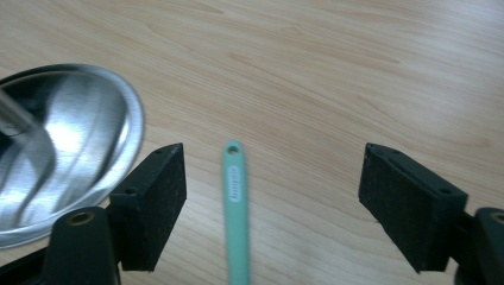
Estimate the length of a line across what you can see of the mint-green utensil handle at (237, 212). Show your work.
Physical span ≈ 1.4 cm
Edge pixels: (224, 213), (247, 212)
Span in the image = √((247 − 224)² + (213 − 212)²) = 23 px
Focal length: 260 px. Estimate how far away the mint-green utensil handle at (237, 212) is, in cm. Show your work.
Distance from the camera = focal length × physical span ÷ span in the image = 260 × 1.4 ÷ 23 = 15.8 cm
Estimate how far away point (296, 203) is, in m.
0.17
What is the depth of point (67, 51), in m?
0.23
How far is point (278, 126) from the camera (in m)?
0.19
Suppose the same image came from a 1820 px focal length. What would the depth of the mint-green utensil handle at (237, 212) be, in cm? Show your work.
Distance from the camera = focal length × physical span ÷ span in the image = 1820 × 1.4 ÷ 23 = 110.8 cm
